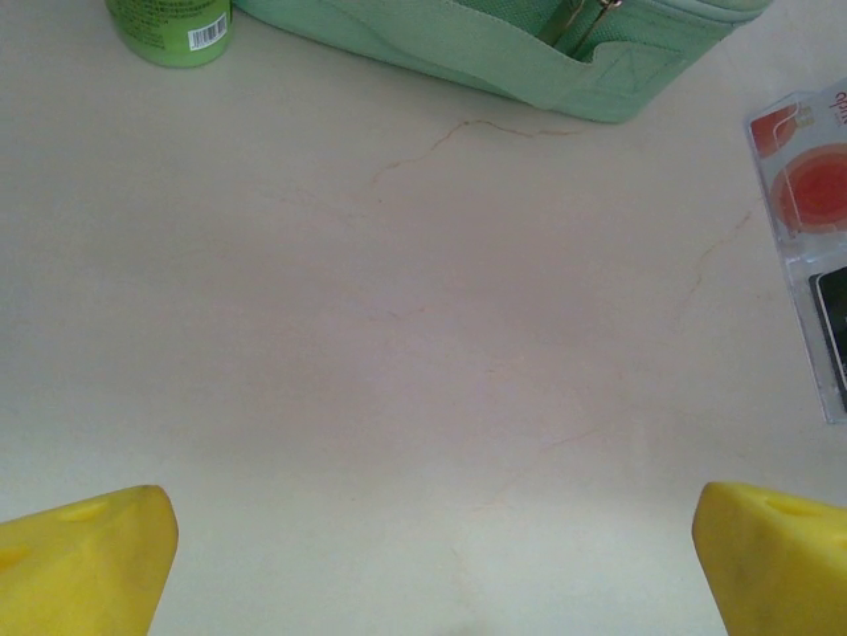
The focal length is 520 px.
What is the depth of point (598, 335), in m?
0.263
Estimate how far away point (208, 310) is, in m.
0.208
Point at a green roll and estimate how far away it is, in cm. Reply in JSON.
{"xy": [168, 25], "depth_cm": 20.4}
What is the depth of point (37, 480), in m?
0.177
